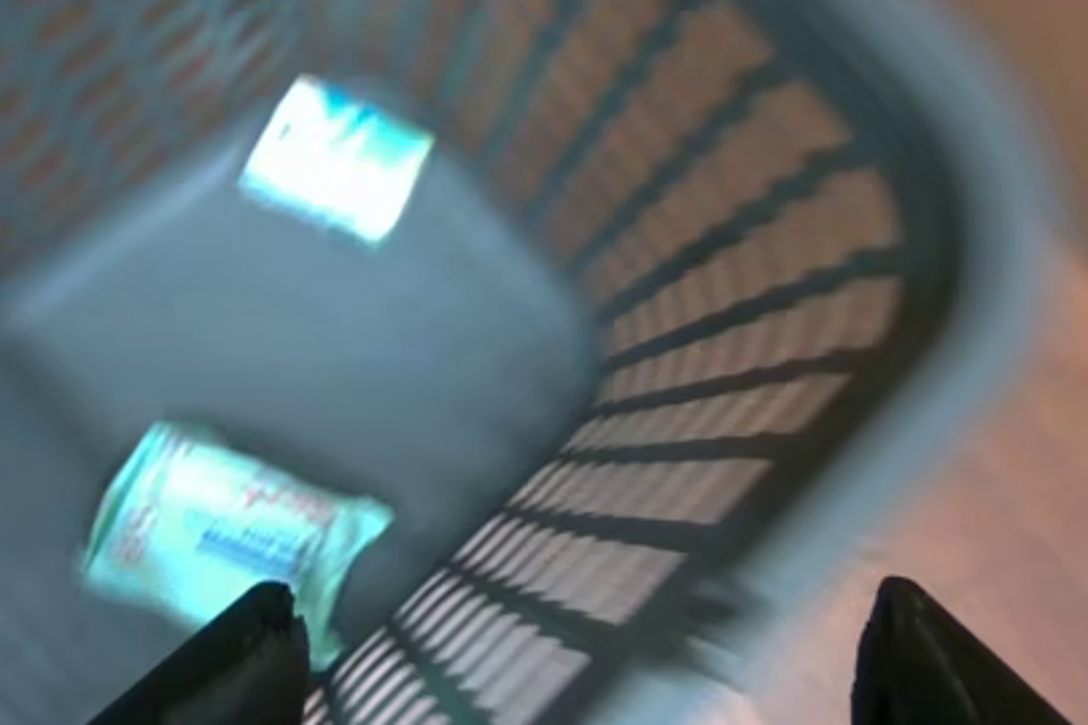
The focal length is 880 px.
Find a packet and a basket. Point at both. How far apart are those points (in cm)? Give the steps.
Packet: pixel (214, 526), depth: about 38.4 cm
Basket: pixel (669, 335), depth: about 39.4 cm
Difference across the image: about 21.8 cm
Depth difference = 39.4 - 38.4 = 1.0 cm
Distance = sqrt(difference across the image^2 + depth difference^2) = sqrt(21.8^2 + 1.0^2) = 21.8 cm
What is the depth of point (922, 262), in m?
0.25
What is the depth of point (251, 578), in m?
0.39
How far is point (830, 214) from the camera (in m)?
0.28
